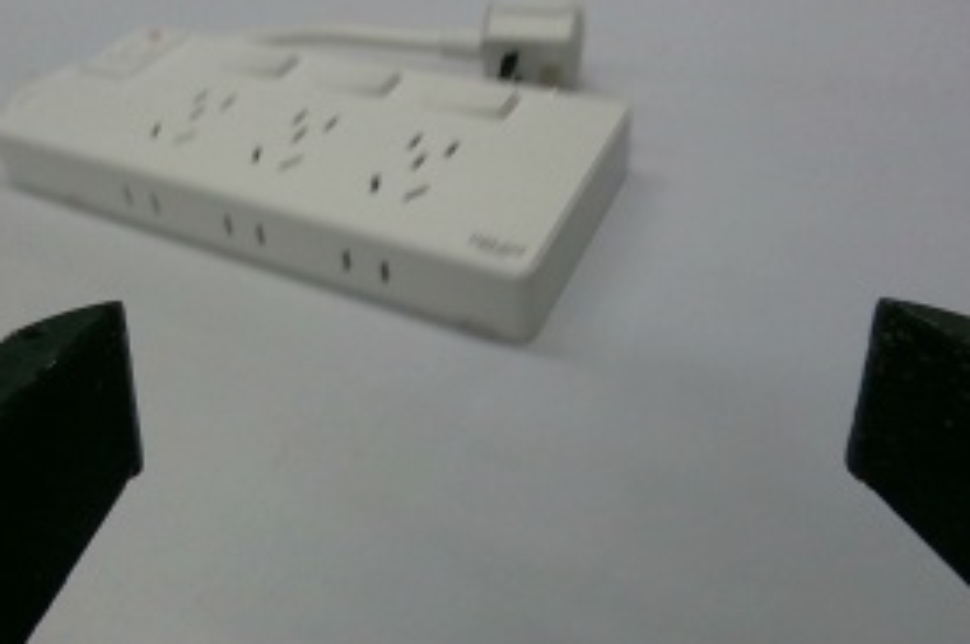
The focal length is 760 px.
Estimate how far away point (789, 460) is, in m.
0.168
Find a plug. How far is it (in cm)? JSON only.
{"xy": [534, 29], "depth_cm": 26.6}
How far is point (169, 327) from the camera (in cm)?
22.1
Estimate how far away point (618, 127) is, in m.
0.230
